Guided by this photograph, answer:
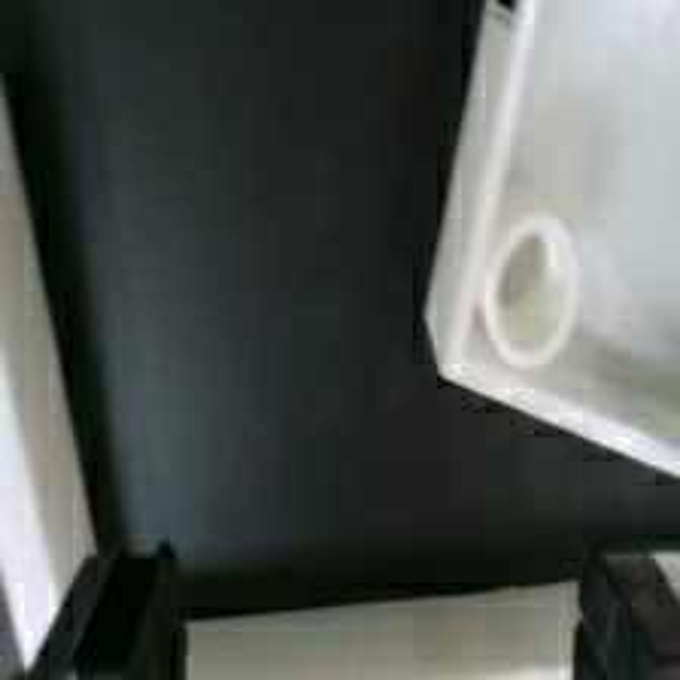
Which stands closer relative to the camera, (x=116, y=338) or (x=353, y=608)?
(x=116, y=338)

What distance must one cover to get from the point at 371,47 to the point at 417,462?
4.15 inches

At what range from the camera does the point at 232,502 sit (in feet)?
0.73

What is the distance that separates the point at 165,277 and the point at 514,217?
0.442 feet

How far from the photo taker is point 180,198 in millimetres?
187

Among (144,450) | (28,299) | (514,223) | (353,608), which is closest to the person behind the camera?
(514,223)

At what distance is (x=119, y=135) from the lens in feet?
0.59

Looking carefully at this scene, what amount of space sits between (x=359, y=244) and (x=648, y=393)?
0.431ft

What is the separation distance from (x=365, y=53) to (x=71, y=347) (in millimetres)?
138

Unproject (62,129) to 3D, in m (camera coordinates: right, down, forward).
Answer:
(-0.105, -0.043, 0.179)

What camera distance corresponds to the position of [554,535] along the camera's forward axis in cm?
23.3

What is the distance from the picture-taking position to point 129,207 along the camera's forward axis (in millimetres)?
187

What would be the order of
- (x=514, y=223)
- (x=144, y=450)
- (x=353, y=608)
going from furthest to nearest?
1. (x=353, y=608)
2. (x=144, y=450)
3. (x=514, y=223)

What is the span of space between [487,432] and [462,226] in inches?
2.70

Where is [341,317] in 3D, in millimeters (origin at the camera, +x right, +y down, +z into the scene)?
(-1, -4, 201)

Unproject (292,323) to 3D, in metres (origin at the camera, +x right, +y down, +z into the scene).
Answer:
(-0.022, -0.003, 0.201)

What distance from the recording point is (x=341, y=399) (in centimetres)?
21.1

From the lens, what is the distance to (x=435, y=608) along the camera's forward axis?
0.24 m

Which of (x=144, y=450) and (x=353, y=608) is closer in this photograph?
(x=144, y=450)

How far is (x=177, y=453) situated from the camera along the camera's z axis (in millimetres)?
215

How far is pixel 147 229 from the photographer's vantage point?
0.622 feet

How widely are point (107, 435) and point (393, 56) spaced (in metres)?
0.15
